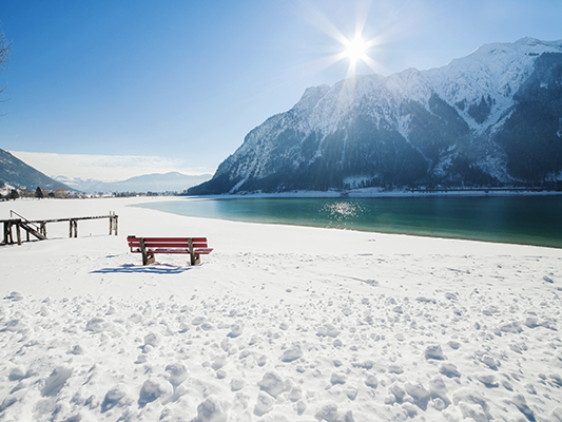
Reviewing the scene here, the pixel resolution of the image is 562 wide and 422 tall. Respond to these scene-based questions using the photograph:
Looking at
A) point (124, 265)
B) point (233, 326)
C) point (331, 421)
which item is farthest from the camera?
point (124, 265)

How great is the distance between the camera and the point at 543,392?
3.54 metres

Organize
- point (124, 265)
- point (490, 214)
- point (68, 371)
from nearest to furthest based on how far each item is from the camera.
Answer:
point (68, 371) < point (124, 265) < point (490, 214)

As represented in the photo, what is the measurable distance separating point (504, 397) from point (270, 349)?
3.30 metres

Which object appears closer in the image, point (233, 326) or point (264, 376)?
point (264, 376)

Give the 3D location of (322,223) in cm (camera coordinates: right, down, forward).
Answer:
(550, 171, 3386)

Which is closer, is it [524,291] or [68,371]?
[68,371]

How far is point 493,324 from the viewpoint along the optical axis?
5.38 m

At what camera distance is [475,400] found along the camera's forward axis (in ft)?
10.9

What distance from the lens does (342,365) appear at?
396 centimetres

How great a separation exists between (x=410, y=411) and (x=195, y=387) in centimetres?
278

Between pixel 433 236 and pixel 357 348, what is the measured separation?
2092 centimetres

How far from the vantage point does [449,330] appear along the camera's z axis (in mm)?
5076

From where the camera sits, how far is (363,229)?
26.9m

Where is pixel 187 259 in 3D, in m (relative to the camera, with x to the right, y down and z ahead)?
(-4.34, 2.23, 11.39)

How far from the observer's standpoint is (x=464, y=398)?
3.36m

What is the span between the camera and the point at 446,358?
4.19 m

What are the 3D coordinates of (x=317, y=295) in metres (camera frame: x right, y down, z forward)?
(1.01, 2.37, 6.96)

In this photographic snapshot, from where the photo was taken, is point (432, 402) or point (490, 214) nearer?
point (432, 402)

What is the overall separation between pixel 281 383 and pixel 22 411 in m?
3.15

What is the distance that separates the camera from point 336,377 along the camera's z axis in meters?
3.65

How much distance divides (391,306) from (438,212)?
149 feet

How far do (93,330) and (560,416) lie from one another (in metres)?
7.38
